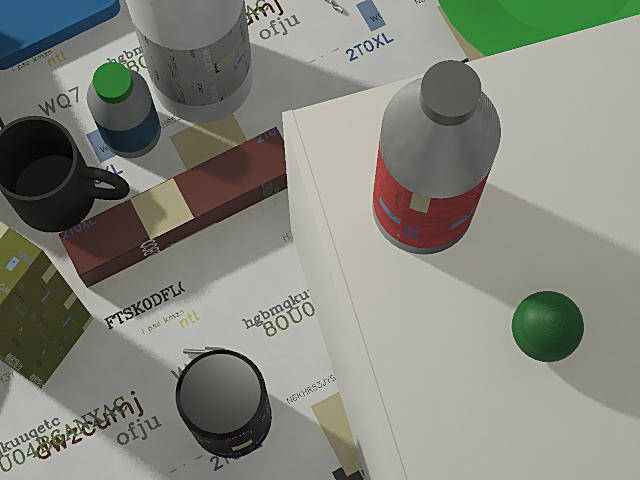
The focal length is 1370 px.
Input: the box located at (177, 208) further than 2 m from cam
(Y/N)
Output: N
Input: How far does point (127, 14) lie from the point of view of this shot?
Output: About 1.202 m
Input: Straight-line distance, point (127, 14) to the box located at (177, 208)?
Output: About 0.202 m
